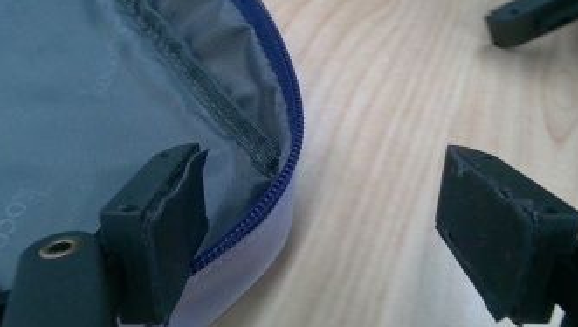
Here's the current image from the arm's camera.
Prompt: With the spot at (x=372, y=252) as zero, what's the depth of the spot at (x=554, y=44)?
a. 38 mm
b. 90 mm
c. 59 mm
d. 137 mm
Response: c

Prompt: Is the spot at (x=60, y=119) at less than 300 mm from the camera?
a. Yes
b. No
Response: a

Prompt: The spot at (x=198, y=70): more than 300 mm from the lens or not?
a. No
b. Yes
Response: a

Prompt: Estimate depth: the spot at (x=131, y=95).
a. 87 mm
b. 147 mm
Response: b

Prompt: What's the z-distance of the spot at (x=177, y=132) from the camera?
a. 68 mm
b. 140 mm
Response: b

